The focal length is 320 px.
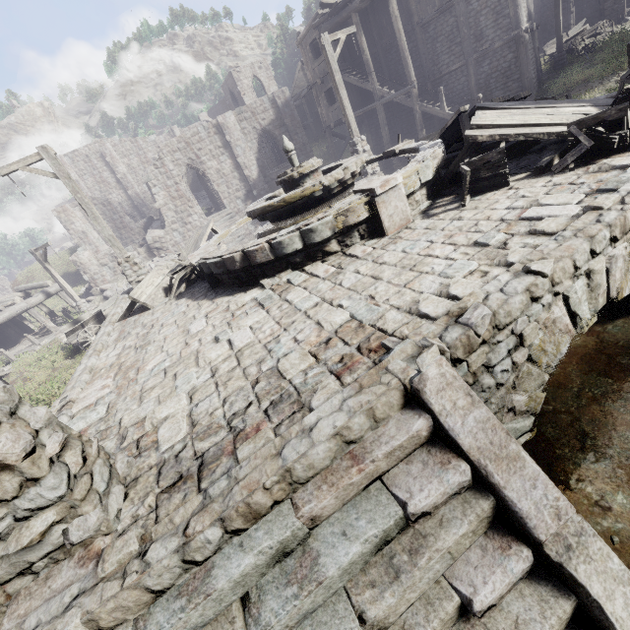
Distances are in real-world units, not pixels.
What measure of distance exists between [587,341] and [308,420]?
12.2 feet

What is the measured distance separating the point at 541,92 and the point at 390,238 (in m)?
20.6

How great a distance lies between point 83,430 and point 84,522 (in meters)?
2.08

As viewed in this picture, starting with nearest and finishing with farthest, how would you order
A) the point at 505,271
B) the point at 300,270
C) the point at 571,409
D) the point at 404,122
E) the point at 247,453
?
the point at 247,453, the point at 505,271, the point at 571,409, the point at 300,270, the point at 404,122

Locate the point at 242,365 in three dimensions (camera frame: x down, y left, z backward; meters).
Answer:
(0.58, 0.83, -3.60)

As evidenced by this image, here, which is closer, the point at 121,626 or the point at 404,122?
the point at 121,626

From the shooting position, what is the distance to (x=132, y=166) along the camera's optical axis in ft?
127

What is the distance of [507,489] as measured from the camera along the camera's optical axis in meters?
1.96

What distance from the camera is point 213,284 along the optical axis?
7047 mm

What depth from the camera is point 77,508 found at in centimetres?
220

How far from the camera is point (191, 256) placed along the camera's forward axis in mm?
6867

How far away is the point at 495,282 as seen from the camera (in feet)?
9.10

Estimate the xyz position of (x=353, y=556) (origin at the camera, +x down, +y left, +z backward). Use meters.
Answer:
(1.45, -0.23, -1.90)

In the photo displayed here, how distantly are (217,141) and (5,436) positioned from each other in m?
27.1

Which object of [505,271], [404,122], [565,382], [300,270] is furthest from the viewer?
[404,122]

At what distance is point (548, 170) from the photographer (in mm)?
4734

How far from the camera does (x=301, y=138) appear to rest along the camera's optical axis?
2652 cm

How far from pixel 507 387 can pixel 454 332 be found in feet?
2.96

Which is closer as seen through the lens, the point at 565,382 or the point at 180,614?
the point at 180,614

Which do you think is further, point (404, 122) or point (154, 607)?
point (404, 122)

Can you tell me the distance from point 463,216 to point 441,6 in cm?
2064

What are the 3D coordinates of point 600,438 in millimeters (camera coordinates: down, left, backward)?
(1141, -2642, -2910)

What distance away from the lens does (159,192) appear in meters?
23.7
